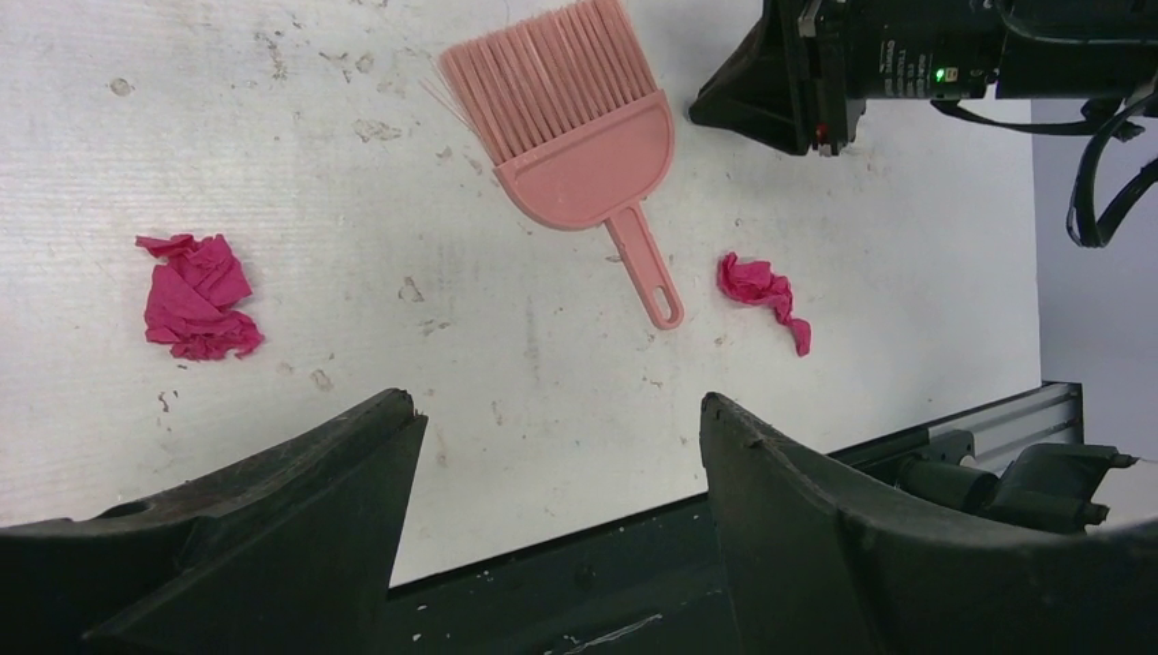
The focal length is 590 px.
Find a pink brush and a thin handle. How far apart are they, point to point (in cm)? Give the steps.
Pink brush: pixel (560, 98), depth: about 33.3 cm
Thin handle: pixel (628, 231), depth: about 35.7 cm
Gap in the image plane: about 8.2 cm
Depth gap = 35.7 - 33.3 = 2.4 cm
Straight-line distance = sqrt(gap in the image plane^2 + depth gap^2) = sqrt(8.2^2 + 2.4^2) = 8.5 cm
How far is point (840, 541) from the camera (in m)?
0.067
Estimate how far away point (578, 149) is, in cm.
33.9
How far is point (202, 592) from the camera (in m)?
0.065
